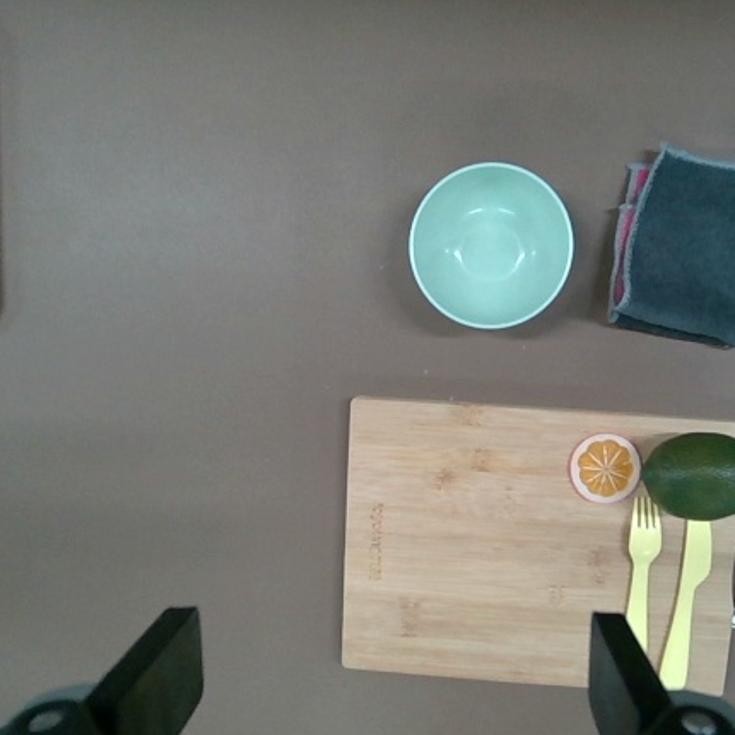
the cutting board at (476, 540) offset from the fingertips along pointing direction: 0.376 m.
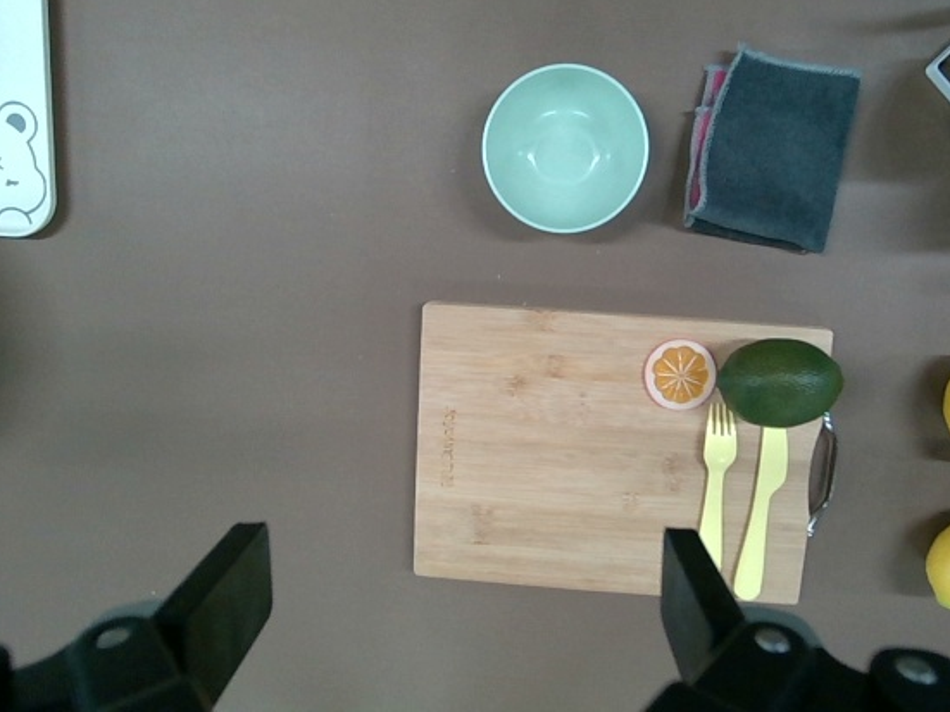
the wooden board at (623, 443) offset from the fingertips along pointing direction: 0.372 m.
